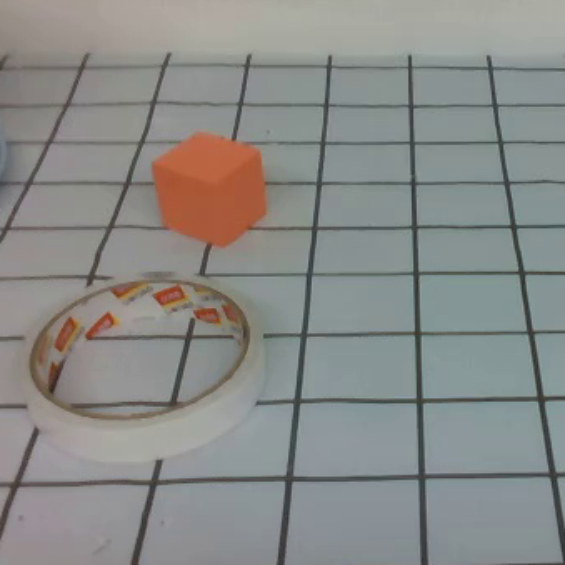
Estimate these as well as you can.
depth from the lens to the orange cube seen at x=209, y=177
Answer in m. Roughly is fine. 0.47 meters
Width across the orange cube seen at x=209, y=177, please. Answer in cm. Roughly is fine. 5 centimeters
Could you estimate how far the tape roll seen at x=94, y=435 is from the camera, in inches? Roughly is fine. 14 inches
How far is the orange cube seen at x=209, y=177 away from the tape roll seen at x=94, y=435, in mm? 156 millimeters
